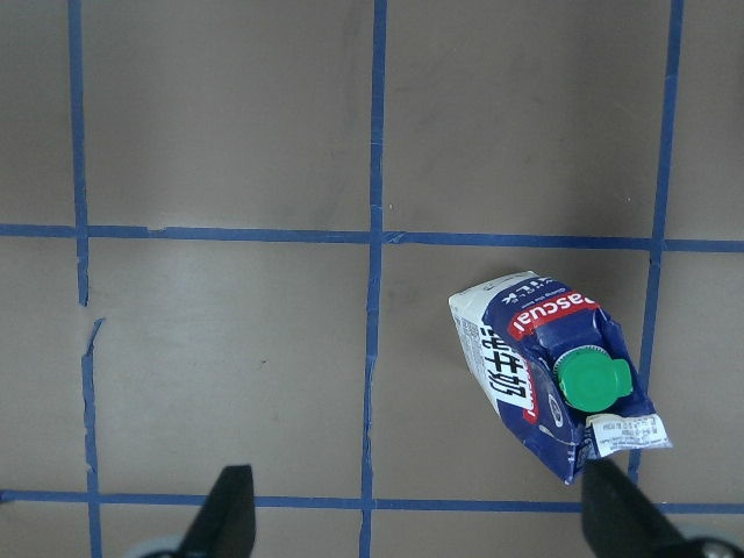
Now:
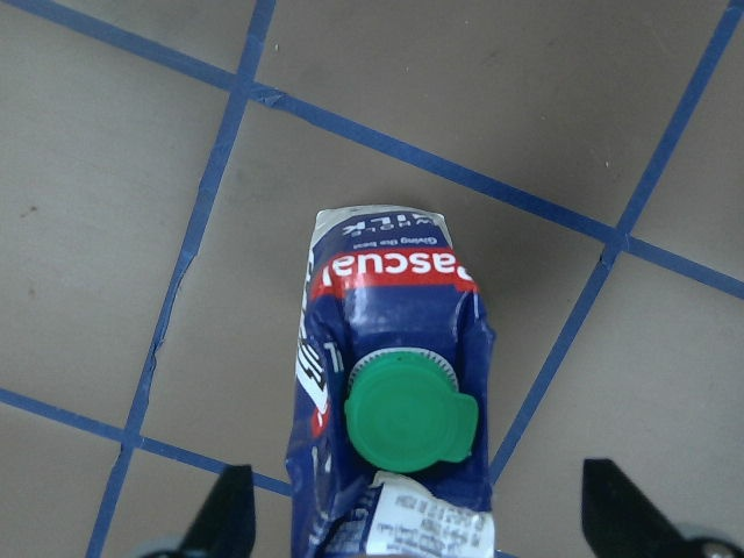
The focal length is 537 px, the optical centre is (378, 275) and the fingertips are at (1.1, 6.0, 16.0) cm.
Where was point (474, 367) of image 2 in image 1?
[617, 345]
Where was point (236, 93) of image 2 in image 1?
[373, 243]
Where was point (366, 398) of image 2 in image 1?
[570, 378]
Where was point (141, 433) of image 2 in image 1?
[373, 496]
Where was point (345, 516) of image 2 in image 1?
[580, 445]
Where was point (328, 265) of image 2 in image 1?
[515, 321]
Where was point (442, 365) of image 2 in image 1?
[599, 350]
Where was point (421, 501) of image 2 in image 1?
[616, 423]
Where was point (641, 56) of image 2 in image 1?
[622, 126]
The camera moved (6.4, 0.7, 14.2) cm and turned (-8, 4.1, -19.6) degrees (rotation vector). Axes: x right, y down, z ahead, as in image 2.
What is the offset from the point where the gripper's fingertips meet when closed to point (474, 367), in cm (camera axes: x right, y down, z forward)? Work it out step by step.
Match in image 1: (617, 345)
Lens distortion: small
Corrected for the turn = (617, 345) rotated by (8, -4.1, 19.6) degrees = (546, 336)
Parallax in x = 546 - 474 = 72 px
Pixels from centre = 546 - 378 = 168 px
Depth = (focal length * move right - pixels from centre * move ahead) / parallax = (537 * 6.4 - 168 * 14.2) / 72 = (3436.8 - 2385.6) / 72 = 1051.2 / 72 = 14.6 cm
Right of the camera = (x - centre x) * depth / focal length = (474 - 378) * 14.6 / 537 = 2.6 cm
Down from the camera = (y - centre y) * depth / focal length = (367 - 275) * 14.6 / 537 = 2.5 cm
From the fingertips = (right, down, depth) - fingertips = (2.6, 2.5, 14.6) - (1.1, 6.0, 16.0) = (1.5, -3.5, -1.4) cm
Between the fingers? no
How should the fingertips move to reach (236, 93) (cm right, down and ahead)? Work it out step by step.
Match in image 1: (373, 243)
Lens distortion: small
Corrected for the turn = (373, 243) rotated by (8, -4.1, 19.6) degrees = (359, 161)
Parallax in x = 359 - 236 = 123 px
Pixels from centre = 359 - 378 = -19 px
Depth = (focal length * move right - pixels from centre * move ahead) / parallax = (537 * 6.4 - (-19) * 14.2) / 123 = (3436.8 - (-269.8)) / 123 = 3706.6 / 123 = 30.1 cm
Right of the camera = (x - centre x) * depth / focal length = (236 - 378) * 30.1 / 537 = -8.0 cm
Down from the camera = (y - centre y) * depth / focal length = (93 - 275) * 30.1 / 537 = -10.2 cm
From the fingertips = (right, down, depth) - fingertips = (-8.0, -10.2, 30.1) - (1.1, 6.0, 16.0) = (-9.1, -16.2, 14.1) cm
Between the fingers? no
